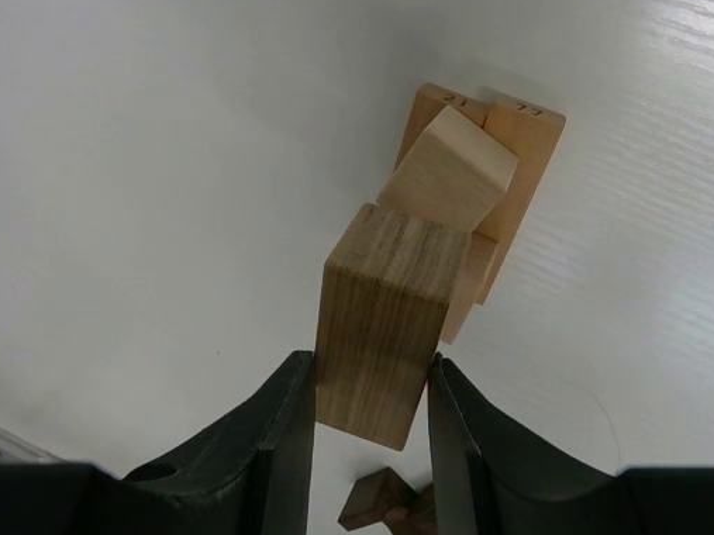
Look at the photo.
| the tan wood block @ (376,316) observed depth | 5.0 inches. |
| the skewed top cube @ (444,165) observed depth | 6.4 inches. |
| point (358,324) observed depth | 5.2 inches. |
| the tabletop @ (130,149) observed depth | 10.3 inches. |
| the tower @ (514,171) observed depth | 6.8 inches. |
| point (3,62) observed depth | 10.4 inches. |
